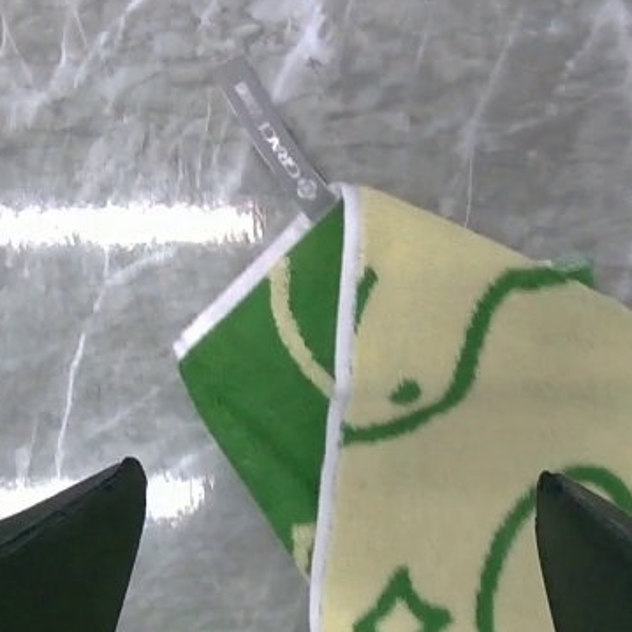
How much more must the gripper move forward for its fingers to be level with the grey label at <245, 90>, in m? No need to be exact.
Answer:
0.16 m from the fingertips.
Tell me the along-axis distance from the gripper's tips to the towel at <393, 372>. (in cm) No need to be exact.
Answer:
Estimated 10 cm.
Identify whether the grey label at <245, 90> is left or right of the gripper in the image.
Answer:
It's left for the grey label at <245, 90>.
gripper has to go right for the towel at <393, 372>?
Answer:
Yes
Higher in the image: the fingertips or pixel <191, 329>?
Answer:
Pixel <191, 329> is higher in the image.
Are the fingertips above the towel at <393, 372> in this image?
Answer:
No.
